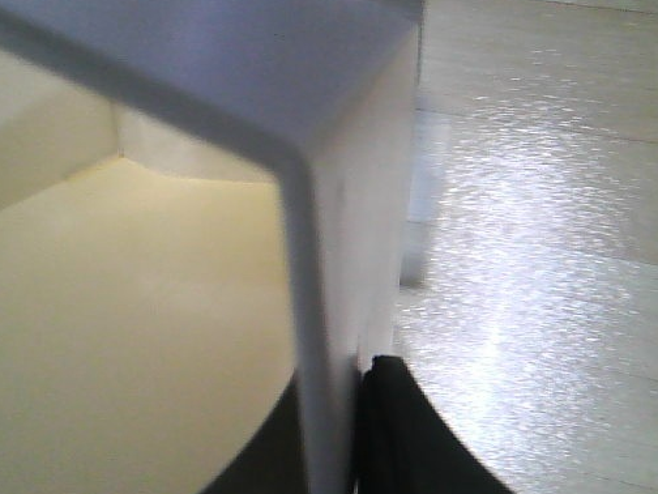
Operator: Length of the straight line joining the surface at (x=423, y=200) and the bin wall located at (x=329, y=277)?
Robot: Around 67.0 cm.
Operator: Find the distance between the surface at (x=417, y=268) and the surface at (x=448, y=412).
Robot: My estimate is 17.3 cm.
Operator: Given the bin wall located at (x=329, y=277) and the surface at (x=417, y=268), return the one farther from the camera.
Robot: The surface at (x=417, y=268), by depth.
